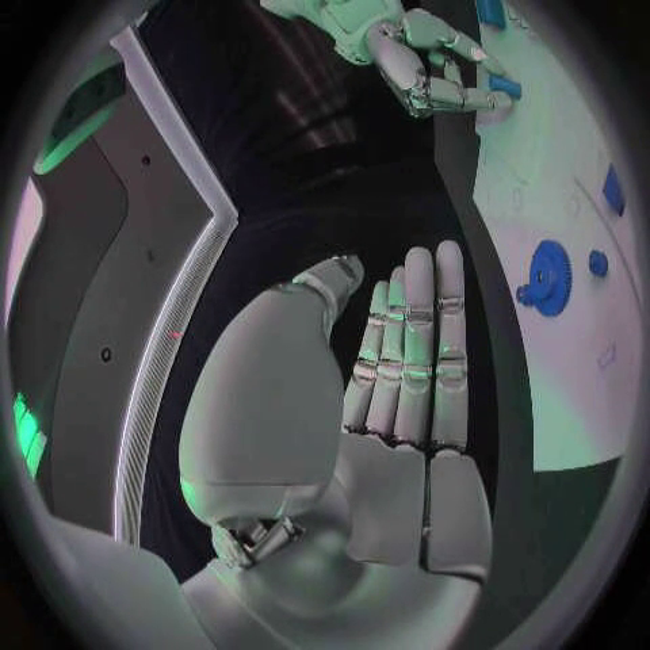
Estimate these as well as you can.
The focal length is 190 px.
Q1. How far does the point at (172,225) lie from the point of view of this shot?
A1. About 42.9 in

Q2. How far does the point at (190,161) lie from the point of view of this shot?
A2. About 44.4 in

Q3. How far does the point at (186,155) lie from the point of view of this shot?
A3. About 42.8 in

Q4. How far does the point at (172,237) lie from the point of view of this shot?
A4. About 43.4 in

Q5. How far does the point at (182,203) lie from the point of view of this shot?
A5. About 44.6 in

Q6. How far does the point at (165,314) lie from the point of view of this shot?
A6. About 42.0 in

